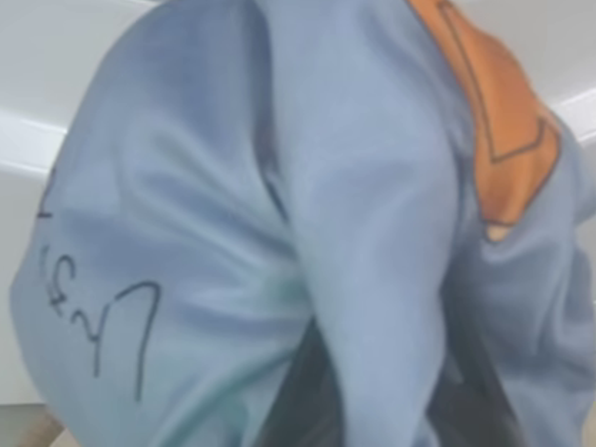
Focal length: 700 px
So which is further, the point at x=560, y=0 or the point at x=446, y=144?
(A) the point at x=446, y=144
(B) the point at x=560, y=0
(B)
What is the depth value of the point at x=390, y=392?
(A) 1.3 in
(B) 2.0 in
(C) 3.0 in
(C)
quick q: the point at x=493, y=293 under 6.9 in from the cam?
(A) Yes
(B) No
(A)
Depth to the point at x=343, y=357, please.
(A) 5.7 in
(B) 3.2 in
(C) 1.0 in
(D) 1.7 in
(B)
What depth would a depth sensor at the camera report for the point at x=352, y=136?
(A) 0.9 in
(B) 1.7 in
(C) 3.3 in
(C)
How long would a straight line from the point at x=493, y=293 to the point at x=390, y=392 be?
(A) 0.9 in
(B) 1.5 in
(A)
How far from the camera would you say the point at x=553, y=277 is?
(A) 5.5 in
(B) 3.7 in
(B)
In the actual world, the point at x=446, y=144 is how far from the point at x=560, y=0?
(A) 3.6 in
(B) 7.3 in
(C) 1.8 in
(B)
